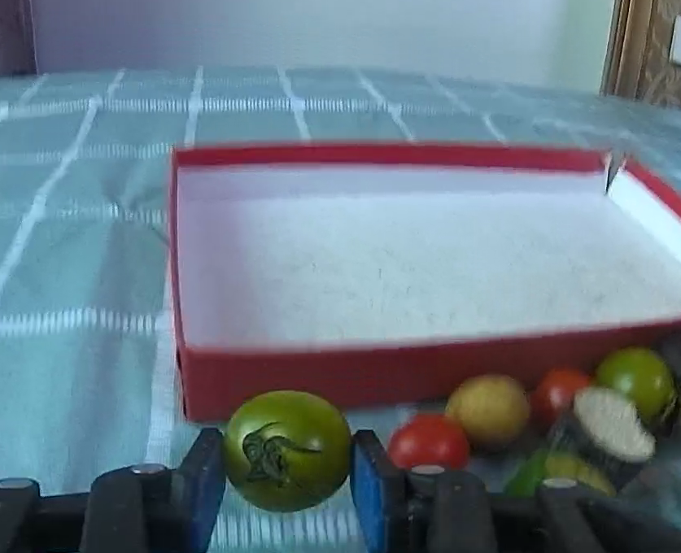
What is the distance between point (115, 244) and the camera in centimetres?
30.9

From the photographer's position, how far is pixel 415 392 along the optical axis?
0.223 meters

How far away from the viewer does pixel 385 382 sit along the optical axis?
21.9 cm

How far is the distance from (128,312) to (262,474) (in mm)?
150

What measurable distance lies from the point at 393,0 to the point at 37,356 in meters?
1.105

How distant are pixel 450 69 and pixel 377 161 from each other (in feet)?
2.968

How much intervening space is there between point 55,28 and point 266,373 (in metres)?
1.303

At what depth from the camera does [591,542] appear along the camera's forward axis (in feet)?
0.247

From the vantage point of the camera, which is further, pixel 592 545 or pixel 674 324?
pixel 674 324

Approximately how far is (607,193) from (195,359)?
1.190 ft

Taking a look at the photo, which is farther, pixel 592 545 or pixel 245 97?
pixel 245 97

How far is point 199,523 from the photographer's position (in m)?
0.098

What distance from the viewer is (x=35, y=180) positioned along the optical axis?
14.68 inches

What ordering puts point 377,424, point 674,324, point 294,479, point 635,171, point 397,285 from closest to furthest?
point 294,479 → point 377,424 → point 674,324 → point 397,285 → point 635,171

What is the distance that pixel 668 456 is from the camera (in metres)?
0.215

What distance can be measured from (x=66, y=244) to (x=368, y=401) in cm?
18.9

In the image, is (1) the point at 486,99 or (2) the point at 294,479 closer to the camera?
(2) the point at 294,479

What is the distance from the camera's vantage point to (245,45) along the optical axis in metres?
1.197

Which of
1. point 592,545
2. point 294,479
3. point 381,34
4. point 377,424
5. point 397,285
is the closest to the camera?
point 592,545

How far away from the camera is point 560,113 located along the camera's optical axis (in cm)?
65.5

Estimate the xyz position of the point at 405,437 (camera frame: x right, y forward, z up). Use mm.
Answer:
(22, 191, -52)

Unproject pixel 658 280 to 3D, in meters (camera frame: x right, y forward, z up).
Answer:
(0.197, 0.338, -0.001)

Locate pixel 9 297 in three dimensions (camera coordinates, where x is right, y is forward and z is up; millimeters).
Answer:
(-158, 260, -9)
